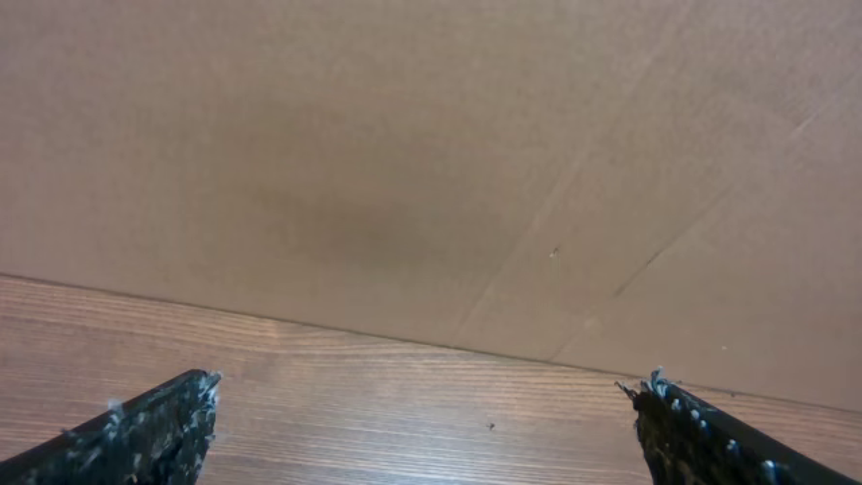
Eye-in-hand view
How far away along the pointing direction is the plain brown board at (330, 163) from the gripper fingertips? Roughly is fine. About 29 cm.
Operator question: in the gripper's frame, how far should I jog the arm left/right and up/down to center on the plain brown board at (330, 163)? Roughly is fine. You'd move 9 cm to the left and 3 cm down.
